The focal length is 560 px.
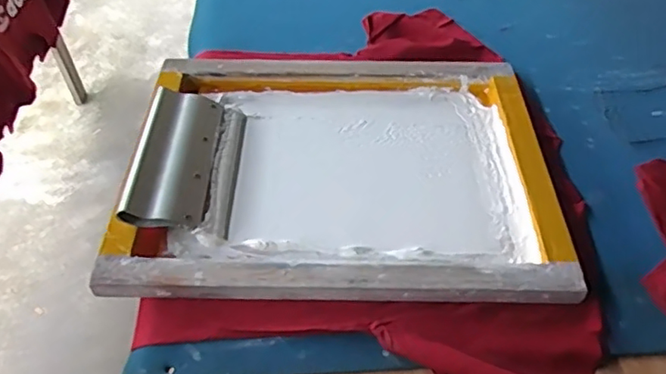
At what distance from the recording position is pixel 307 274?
2.291 feet

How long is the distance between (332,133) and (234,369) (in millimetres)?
418

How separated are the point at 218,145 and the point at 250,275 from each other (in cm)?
24.8

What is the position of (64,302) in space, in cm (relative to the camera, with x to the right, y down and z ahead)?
(-81.6, 35.1, 170.4)

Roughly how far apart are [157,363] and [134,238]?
16.5cm

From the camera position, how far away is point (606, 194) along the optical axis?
2.734ft

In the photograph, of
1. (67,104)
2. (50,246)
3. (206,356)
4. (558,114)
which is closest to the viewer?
(206,356)

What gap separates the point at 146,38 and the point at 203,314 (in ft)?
7.494

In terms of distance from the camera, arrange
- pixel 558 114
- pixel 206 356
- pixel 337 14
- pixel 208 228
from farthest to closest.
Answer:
pixel 337 14 → pixel 558 114 → pixel 208 228 → pixel 206 356

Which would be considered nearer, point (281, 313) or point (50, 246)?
point (281, 313)

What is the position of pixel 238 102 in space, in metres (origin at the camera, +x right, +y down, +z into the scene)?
(-0.162, -0.145, 0.963)

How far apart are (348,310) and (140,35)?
237.8cm

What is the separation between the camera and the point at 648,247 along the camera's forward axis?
0.762 m

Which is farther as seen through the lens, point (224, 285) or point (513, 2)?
point (513, 2)

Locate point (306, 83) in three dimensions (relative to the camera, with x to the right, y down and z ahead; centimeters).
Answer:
(-4.7, -18.1, 98.6)

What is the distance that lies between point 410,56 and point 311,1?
0.287 m

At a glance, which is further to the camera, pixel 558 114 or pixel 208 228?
pixel 558 114

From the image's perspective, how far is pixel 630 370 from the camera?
2.187 ft

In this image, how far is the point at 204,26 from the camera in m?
1.143

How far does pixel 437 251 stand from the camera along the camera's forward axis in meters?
0.766

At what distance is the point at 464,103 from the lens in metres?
0.971

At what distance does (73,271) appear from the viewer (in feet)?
5.794

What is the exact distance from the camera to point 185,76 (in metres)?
0.968
